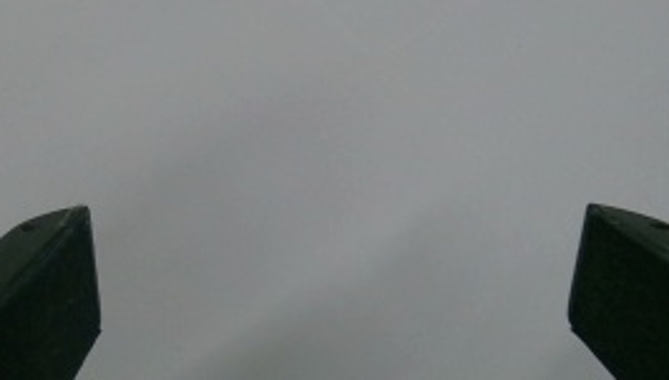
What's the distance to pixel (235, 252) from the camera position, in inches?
5.9 inches

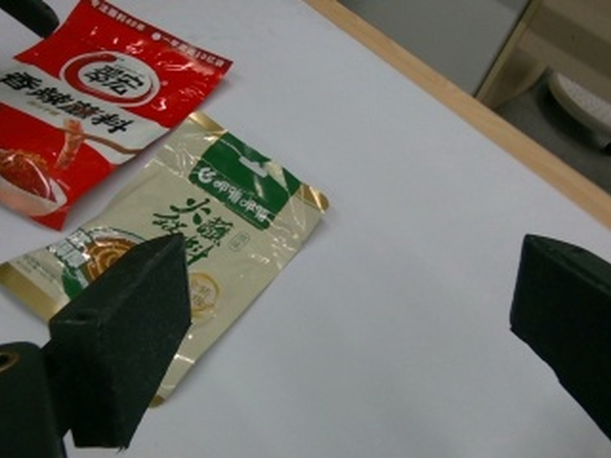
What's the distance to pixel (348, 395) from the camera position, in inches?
9.3 inches

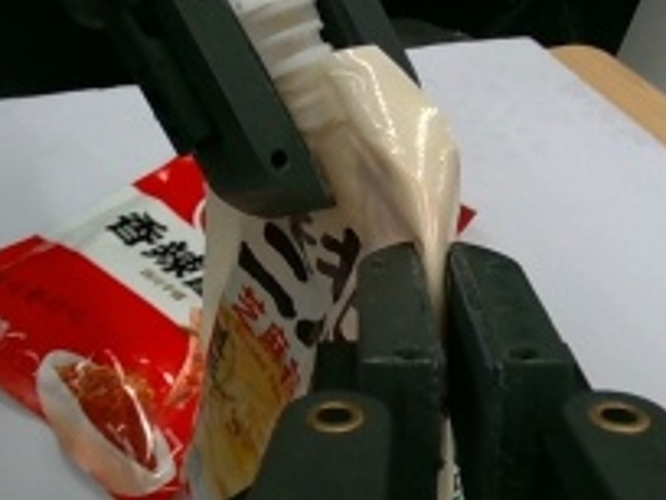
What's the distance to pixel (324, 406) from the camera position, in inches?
2.7 inches

